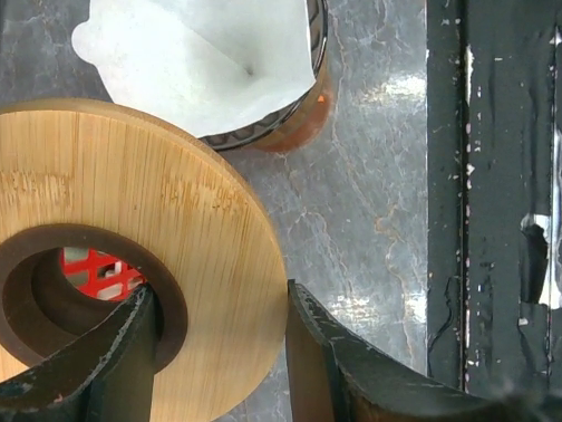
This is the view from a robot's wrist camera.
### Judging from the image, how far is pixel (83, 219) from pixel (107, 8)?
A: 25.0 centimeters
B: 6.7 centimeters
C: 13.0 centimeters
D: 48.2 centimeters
C

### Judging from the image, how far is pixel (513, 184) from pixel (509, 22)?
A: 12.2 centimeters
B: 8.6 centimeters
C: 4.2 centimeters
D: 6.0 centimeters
A

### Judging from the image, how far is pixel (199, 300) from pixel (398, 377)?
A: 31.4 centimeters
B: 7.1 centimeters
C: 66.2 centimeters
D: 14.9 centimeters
B

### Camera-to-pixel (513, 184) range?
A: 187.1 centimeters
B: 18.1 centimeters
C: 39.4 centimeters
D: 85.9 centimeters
C

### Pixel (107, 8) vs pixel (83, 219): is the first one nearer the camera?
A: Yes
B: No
B

